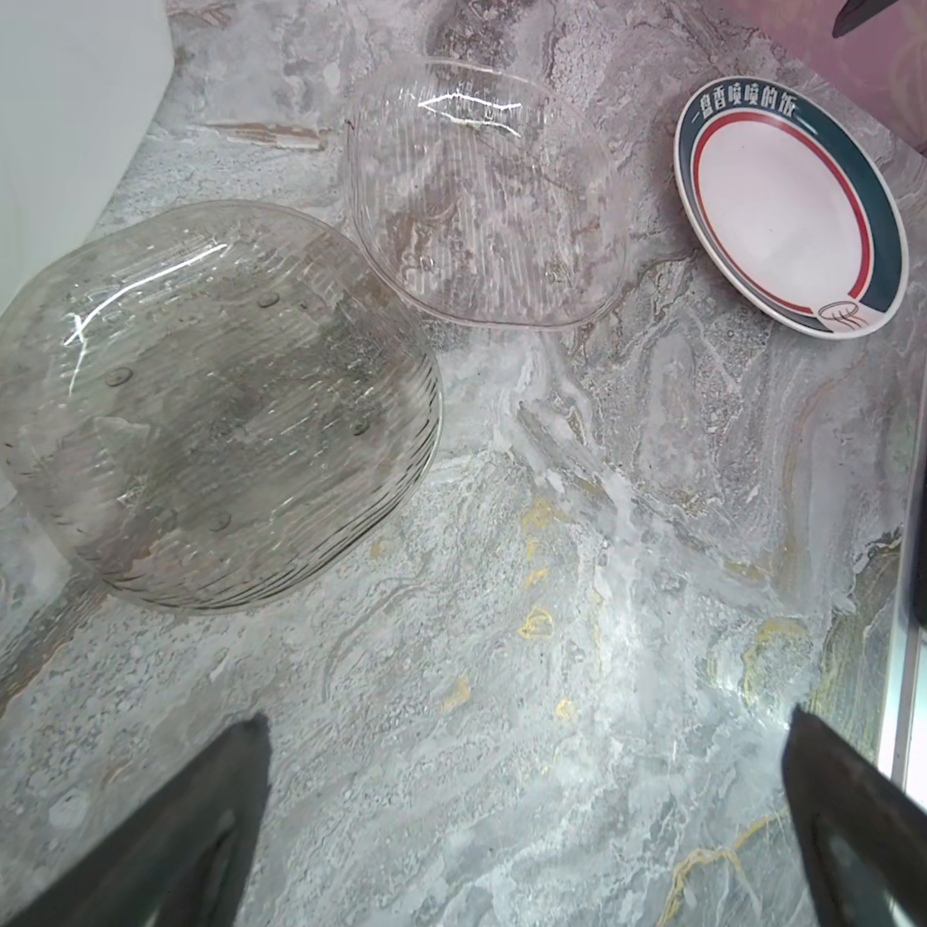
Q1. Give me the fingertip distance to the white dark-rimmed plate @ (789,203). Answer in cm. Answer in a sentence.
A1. It's 39.2cm.

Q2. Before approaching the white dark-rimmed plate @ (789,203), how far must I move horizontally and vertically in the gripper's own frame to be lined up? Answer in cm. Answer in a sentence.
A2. Move the gripper 18.5cm to the right and 4.5cm up.

